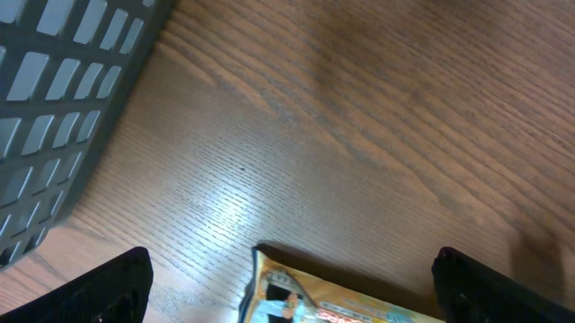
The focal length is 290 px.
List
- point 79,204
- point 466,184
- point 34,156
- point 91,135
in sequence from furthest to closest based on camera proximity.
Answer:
1. point 79,204
2. point 466,184
3. point 91,135
4. point 34,156

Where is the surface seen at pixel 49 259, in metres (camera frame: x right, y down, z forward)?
(-0.242, 0.098, 0.291)

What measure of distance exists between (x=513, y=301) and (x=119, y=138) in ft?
0.960

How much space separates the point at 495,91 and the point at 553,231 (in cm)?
13.5

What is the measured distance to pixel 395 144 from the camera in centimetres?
25.1

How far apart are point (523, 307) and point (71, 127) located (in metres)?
0.242

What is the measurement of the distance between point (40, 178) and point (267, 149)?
16.2cm

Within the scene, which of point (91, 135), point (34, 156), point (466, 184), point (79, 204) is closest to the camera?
point (34, 156)

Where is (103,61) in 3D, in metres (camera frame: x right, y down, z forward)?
(-0.119, -0.065, 0.186)

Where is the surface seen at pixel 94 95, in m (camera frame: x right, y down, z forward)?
(-0.133, -0.046, 0.198)

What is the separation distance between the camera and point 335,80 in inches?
9.66

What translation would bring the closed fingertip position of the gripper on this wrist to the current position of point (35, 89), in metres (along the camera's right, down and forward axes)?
(-0.127, -0.071, 0.050)

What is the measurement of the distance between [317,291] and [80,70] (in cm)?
23.3

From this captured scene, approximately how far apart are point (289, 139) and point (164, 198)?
0.426 ft

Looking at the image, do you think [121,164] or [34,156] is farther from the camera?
[121,164]

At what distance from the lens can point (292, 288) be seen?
0.246 m

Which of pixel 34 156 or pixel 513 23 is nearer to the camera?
pixel 34 156

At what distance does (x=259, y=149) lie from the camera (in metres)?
0.259

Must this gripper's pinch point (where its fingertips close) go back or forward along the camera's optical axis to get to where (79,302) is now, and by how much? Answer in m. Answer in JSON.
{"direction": "back", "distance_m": 0.031}

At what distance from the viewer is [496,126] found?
24.3 cm

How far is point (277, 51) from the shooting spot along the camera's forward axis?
245 millimetres

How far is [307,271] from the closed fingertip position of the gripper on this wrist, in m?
0.193

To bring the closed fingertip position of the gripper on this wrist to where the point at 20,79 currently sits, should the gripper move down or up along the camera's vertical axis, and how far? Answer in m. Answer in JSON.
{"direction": "up", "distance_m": 0.072}

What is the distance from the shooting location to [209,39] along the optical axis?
0.809 ft

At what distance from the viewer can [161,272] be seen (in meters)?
0.285

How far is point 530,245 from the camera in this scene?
0.843 feet
